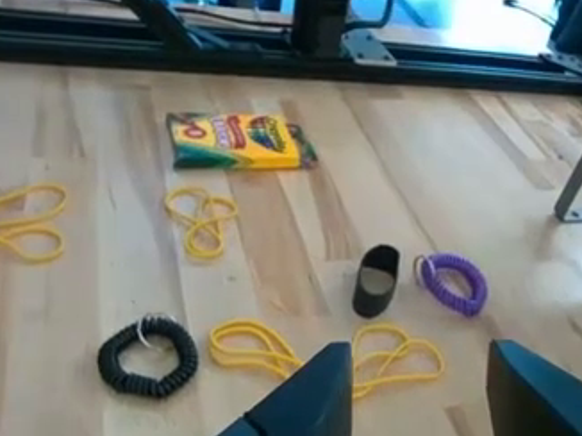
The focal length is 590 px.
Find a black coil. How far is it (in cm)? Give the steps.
Pixel: (136, 385)
Endpoints: (111, 385), (188, 333)
Size in pixels = √((188 - 111)² + (385 - 333)²) = 93 px
Real size ≈ 4.7 cm
Distance from the camera = focal length · real size / size in pixels = 590 · 4.7 / 93 = 29.8 cm
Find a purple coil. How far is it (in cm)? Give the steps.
Pixel: (438, 261)
Endpoints: (414, 262), (486, 298)
Size in pixels = √((486 - 414)² + (298 - 262)²) = 80 px
Real size ≈ 5.5 cm
Distance from the camera = focal length · real size / size in pixels = 590 · 5.5 / 80 = 40.6 cm
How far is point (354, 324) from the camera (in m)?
0.37
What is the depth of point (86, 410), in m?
0.28
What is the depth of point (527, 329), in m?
0.40
